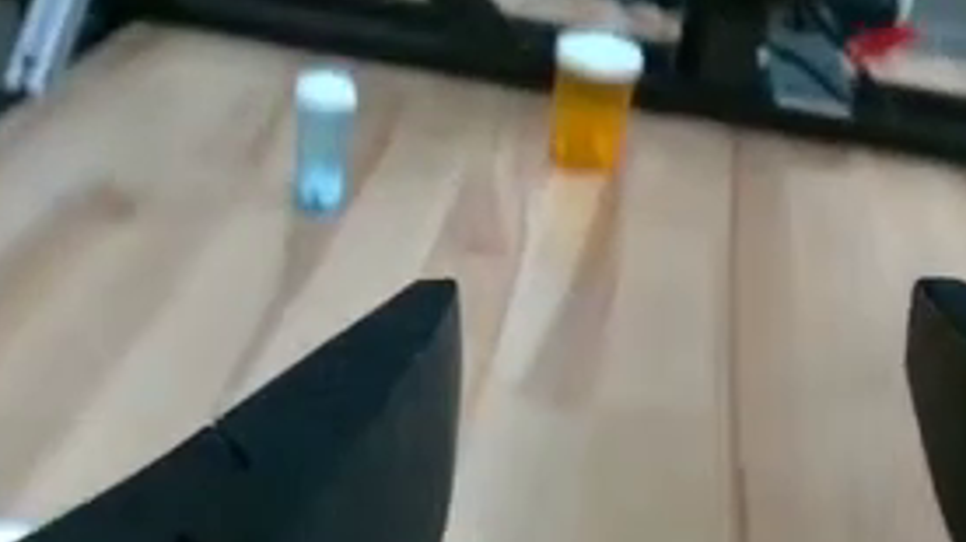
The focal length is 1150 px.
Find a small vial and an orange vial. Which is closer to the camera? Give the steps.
Small vial: pixel (327, 85), depth: about 53.6 cm
Orange vial: pixel (600, 61), depth: about 60.2 cm
Comparison: 53.6 < 60.2
Answer: small vial
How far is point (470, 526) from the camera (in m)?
0.386
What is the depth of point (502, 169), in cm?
61.6
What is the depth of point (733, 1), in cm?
67.4
